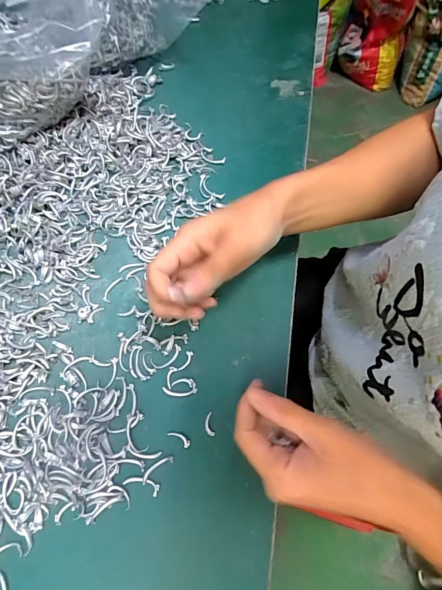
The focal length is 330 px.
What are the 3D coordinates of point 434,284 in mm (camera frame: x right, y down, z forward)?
(120, -4, 210)

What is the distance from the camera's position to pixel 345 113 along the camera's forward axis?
66.52 inches

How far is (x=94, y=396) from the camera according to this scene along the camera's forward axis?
277 millimetres

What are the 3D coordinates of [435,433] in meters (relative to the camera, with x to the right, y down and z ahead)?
(0.119, 0.080, 0.201)

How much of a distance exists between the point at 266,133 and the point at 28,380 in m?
0.387

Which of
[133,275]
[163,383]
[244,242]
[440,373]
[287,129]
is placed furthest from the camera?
[287,129]

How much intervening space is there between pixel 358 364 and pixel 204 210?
21.6cm

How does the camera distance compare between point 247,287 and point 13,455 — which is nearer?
point 13,455

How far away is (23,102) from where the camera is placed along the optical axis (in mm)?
335

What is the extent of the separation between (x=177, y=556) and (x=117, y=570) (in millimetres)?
46

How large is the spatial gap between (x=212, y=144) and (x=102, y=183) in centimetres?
14.0

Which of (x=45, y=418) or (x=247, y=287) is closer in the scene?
(x=45, y=418)

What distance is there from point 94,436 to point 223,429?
109 mm

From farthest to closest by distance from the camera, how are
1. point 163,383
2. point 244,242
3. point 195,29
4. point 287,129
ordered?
1. point 195,29
2. point 287,129
3. point 163,383
4. point 244,242

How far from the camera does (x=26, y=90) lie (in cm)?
33.2

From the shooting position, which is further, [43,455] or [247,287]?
[247,287]

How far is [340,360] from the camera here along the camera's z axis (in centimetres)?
30.9

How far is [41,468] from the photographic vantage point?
24.6 cm

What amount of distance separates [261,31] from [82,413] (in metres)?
0.558

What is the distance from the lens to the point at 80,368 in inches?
11.29

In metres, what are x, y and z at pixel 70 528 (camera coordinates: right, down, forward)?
(-0.118, 0.182, 0.235)

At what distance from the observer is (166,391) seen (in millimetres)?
288

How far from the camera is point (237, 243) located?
241 mm
